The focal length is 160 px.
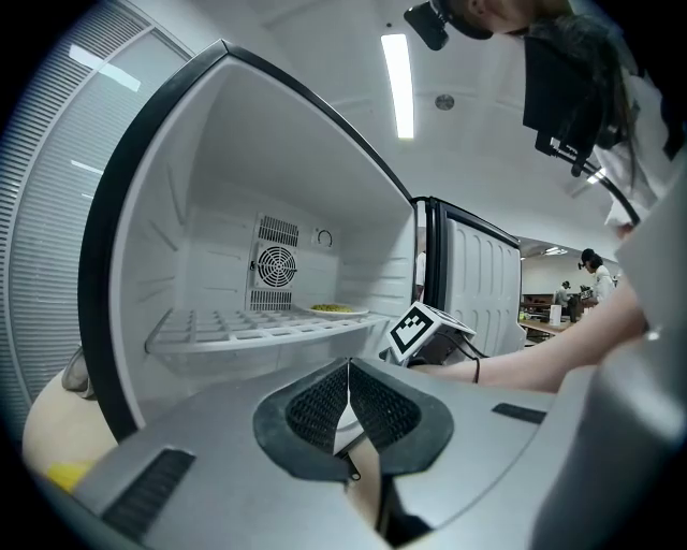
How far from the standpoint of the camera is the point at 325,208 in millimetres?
337

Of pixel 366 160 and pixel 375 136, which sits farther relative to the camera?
pixel 375 136

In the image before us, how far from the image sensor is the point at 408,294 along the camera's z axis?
1.007 ft

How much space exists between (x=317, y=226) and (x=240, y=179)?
19.8 cm

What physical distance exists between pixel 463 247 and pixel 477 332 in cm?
20.6

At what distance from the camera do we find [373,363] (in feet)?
0.309

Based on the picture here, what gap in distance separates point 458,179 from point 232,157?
3.176 m

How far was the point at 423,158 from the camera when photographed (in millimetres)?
2352

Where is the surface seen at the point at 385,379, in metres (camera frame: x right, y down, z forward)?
(0.021, 0.054, 0.075)

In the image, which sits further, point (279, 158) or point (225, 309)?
point (225, 309)

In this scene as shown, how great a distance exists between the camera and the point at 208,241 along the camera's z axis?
8.48 inches

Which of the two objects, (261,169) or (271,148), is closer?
(271,148)

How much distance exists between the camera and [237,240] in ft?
0.829

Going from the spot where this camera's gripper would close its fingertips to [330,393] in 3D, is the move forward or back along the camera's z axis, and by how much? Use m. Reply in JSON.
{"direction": "back", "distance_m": 0.028}

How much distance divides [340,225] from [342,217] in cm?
3.7

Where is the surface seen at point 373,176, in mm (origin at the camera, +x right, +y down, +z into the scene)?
(41, -152, 223)

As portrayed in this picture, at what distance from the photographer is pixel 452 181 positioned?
7.164 ft

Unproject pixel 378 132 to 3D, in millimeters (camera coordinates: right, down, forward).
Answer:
(517, -2285, 2064)

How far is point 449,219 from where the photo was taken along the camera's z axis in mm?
298

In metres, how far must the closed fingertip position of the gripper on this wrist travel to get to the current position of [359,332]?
0.270

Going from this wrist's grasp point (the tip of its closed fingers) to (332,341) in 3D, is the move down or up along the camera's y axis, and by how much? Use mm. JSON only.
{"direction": "down", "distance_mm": 121}

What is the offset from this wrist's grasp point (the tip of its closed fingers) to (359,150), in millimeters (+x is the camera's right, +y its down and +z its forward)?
(9, -211, 65)

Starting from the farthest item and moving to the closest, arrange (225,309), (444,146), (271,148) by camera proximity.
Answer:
(444,146) > (225,309) > (271,148)

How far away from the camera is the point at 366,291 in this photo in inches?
14.49

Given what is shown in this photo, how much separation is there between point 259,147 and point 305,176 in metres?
0.084

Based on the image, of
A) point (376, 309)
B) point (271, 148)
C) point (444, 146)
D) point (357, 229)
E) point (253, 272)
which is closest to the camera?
point (271, 148)

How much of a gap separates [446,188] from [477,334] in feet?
9.238
